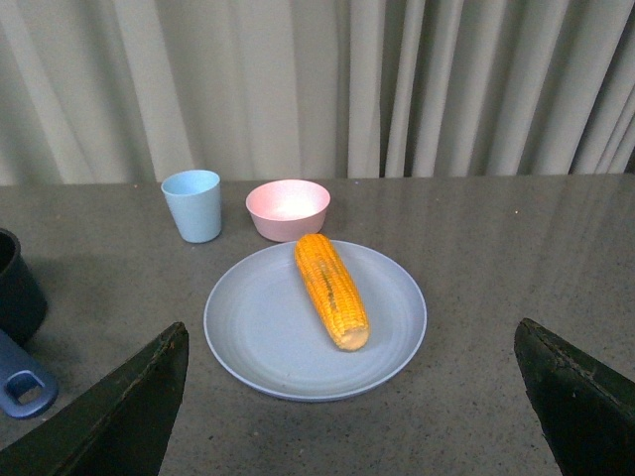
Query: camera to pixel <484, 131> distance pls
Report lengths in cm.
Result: 70.1 cm.
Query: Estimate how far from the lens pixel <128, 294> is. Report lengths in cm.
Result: 46.0 cm.
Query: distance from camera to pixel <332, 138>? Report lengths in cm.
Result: 69.4 cm.
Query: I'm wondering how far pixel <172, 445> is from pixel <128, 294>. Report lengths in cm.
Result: 21.0 cm.
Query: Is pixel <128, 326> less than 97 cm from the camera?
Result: Yep.
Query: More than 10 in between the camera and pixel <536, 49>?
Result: Yep.
